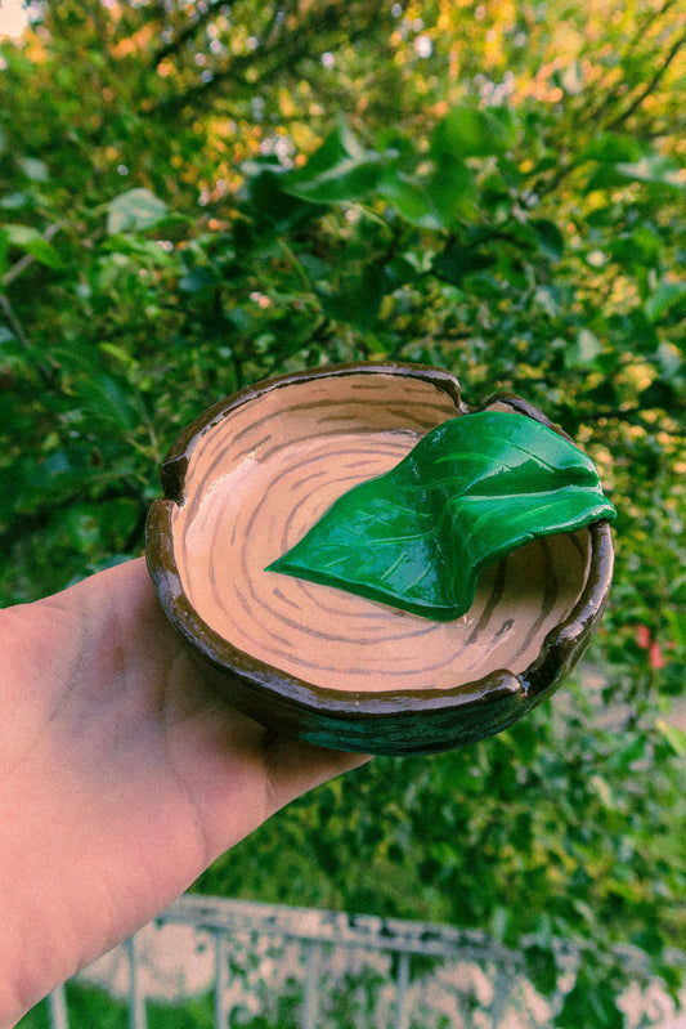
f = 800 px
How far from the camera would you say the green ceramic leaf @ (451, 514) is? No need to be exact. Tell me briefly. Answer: 8 inches, roughly.
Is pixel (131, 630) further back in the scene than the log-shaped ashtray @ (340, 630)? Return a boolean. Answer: true
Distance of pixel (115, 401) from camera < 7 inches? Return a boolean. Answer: false
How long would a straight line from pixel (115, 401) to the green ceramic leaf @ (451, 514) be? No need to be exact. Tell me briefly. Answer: I'd say 4 inches.
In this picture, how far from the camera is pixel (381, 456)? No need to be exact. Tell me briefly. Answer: The depth is 10 inches.
